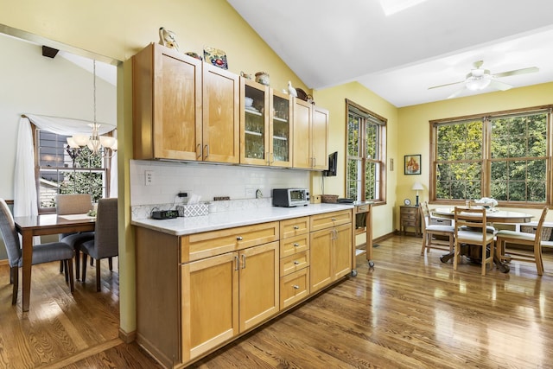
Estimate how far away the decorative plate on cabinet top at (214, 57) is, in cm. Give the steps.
Edges: (203, 53), (227, 61)
Physical size: about 22.6 cm
Size in pixels = sqrt((227 - 203)^2 + (61 - 53)^2) = 25 px
Focal length: about 280 px
Depth = focal length * physical size / size in pixels = 280 * 22.6 / 25 = 253.1 cm
